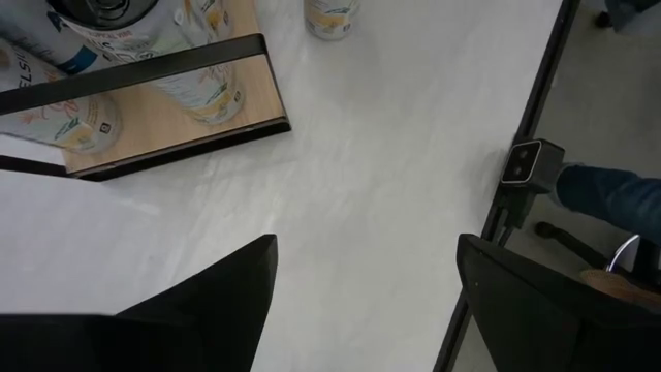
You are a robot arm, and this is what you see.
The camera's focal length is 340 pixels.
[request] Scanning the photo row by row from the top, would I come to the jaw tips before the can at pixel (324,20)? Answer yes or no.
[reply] no
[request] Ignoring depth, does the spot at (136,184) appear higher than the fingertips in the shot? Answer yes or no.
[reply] yes
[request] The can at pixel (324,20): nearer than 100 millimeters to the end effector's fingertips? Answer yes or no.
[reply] no
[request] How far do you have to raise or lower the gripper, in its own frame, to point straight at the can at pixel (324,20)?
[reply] 99 millimeters up
